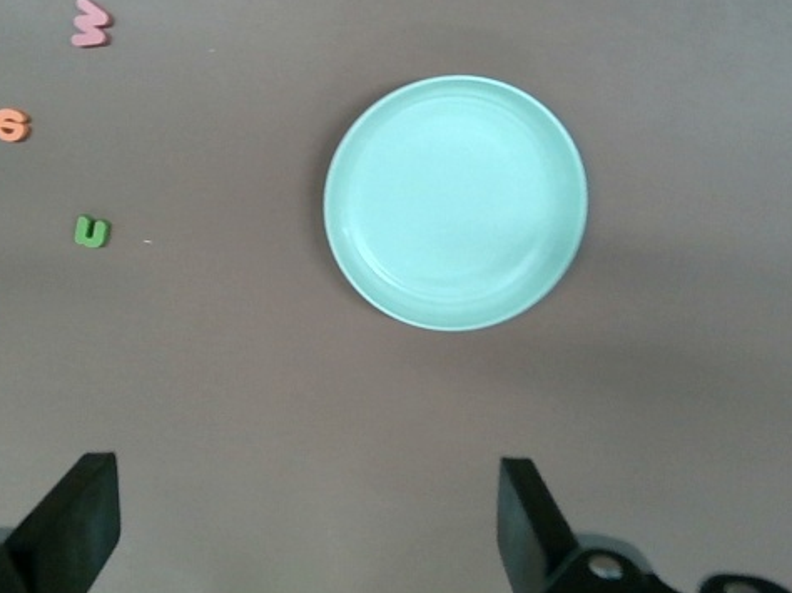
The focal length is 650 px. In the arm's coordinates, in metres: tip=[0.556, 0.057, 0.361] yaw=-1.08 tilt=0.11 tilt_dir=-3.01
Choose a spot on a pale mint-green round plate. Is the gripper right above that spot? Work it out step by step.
Pale mint-green round plate: at (455, 199)
Spot straight below the gripper: (356, 213)
Offset right in the image ≈ 0.078 m
Offset up in the image ≈ 0.010 m
Image right, in the arm's axes = (cos(yaw), sin(yaw)) = (cos(-1.08), sin(-1.08)) = (0.471, -0.882)
Image up, in the arm's axes = (-sin(yaw), cos(yaw)) = (0.882, 0.471)
Move = offset right · image right + offset up · image up = 0.078 · (0.471, -0.882) + 0.010 · (0.882, 0.471) = (0.046, -0.064) m
Target = tip + move = (0.556, 0.057) + (0.046, -0.064) = (0.602, -0.007) m
Distance to move = √(0.046² + (-0.064)²) = 0.079 m
Lined up (within 0.02 m)? 0.079 ≥ 0.02, so no
